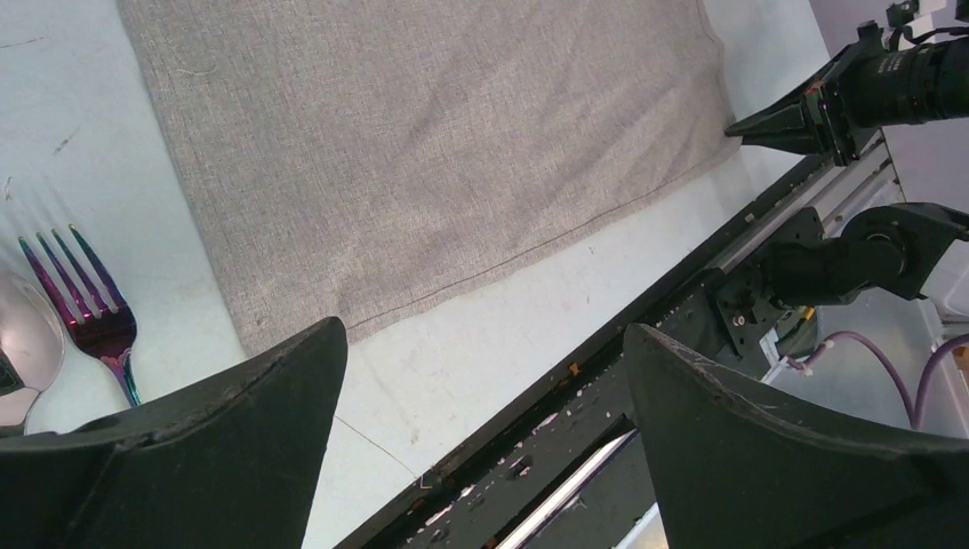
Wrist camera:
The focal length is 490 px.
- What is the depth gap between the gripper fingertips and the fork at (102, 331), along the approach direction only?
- ~52 millimeters
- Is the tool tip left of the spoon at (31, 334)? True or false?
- false
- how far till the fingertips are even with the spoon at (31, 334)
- ~44 millimeters
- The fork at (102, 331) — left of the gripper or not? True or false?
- true
